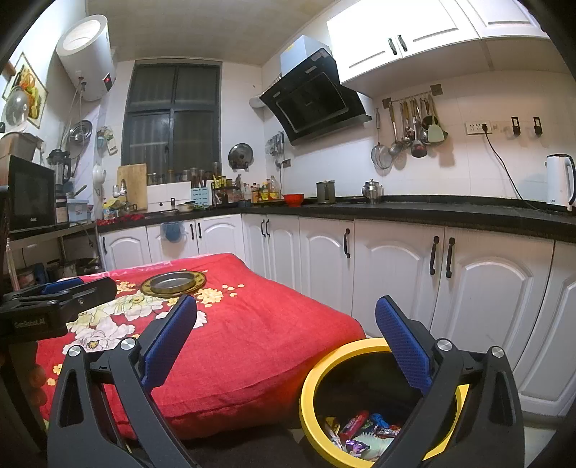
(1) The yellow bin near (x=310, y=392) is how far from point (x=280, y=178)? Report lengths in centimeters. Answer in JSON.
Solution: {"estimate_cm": 220.8}
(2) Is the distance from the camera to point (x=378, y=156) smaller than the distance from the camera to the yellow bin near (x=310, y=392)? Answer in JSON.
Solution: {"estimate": false}
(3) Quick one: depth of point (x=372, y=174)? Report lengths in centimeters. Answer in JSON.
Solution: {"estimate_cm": 137.5}
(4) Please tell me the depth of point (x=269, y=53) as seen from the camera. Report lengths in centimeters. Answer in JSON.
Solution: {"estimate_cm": 207.3}
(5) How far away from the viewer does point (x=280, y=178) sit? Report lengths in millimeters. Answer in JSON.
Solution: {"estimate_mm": 2295}
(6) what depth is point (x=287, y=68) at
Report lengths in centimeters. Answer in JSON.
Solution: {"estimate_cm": 141.8}
